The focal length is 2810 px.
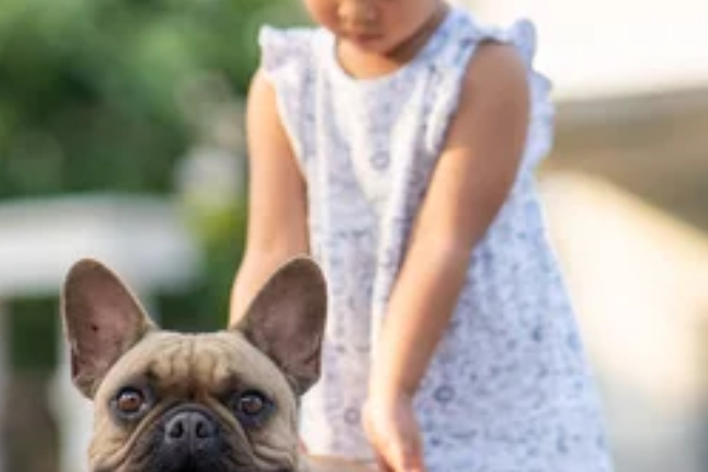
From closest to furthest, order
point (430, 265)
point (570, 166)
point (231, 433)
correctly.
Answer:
point (231, 433) → point (430, 265) → point (570, 166)

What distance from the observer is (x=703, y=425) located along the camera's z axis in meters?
19.2

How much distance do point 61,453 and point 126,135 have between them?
7.58ft

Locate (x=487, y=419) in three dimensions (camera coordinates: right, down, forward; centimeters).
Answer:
(20, 28, 427)

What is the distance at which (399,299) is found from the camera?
4.00 metres

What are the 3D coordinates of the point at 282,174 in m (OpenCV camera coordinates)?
(-0.11, -0.09, 4.27)

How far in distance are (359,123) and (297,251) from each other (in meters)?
0.21

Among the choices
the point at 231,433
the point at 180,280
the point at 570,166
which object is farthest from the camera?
the point at 570,166

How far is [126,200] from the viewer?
1592cm

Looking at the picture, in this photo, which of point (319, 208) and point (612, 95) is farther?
point (612, 95)

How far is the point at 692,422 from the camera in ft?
63.1

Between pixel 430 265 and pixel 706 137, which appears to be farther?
pixel 706 137

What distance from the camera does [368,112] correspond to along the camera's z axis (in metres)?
4.19

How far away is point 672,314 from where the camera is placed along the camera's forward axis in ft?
64.1

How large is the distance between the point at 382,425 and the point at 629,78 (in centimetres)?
1210

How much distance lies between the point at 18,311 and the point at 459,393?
484 inches

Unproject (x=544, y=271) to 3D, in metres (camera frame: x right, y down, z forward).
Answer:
(0.29, 0.06, 4.35)

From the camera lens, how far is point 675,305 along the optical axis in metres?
19.5

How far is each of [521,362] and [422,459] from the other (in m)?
0.35

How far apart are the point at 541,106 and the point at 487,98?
1.03ft

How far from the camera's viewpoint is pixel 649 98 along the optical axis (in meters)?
15.8

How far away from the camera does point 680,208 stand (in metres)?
19.0
